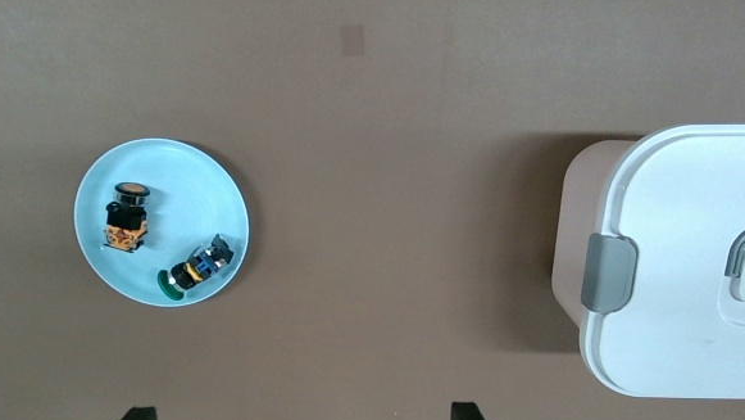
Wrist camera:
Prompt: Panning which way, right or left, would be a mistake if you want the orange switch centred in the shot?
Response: Right.

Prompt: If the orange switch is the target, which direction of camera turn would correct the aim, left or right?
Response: Left.

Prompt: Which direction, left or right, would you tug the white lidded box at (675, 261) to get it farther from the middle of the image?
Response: Right.

